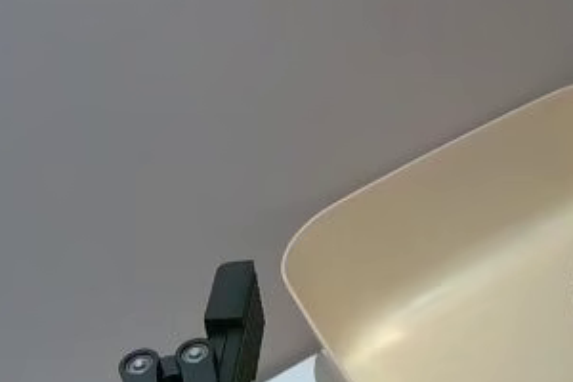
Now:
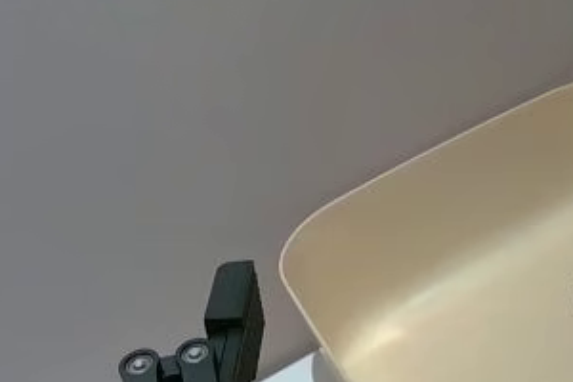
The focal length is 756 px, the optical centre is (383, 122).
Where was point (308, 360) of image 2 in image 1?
[310, 361]
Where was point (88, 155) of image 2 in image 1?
[92, 157]
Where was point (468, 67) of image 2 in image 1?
[470, 69]
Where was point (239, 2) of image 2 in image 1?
[241, 5]
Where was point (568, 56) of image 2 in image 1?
[569, 57]
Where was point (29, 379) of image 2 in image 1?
[33, 379]
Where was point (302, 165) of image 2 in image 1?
[304, 166]
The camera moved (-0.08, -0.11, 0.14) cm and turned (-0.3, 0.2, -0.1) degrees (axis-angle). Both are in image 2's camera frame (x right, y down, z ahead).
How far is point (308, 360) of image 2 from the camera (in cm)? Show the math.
Same point in image 1: (310, 361)
Lens distortion: small
With the camera's turn undone = (310, 361) rotated by (0.3, -0.2, 0.1) degrees = (307, 357)
Shift in y = 357 - 360 = -3 px, too small to triangulate
Depth ≈ 41.5 cm
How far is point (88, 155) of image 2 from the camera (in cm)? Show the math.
Same point in image 1: (92, 157)
Lens distortion: small
With the camera's turn undone = (92, 157) rotated by (0.3, -0.2, 0.1) degrees = (89, 153)
Shift in y = 153 - 155 = -2 px, too small to triangulate
Depth ≈ 34.8 cm
